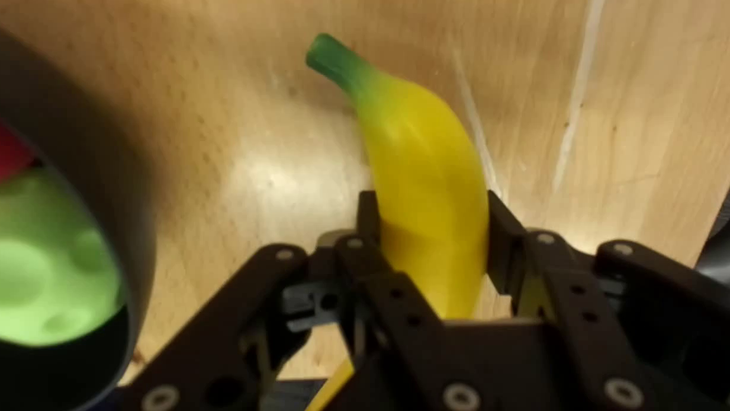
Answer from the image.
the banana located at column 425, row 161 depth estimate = 13.4 centimetres
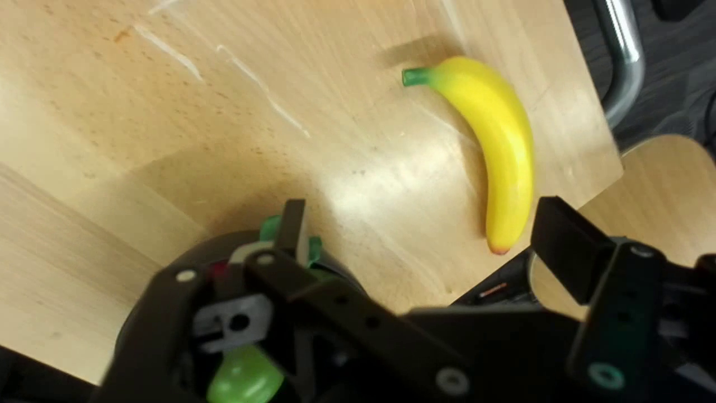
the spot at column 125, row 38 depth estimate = 23.0 centimetres
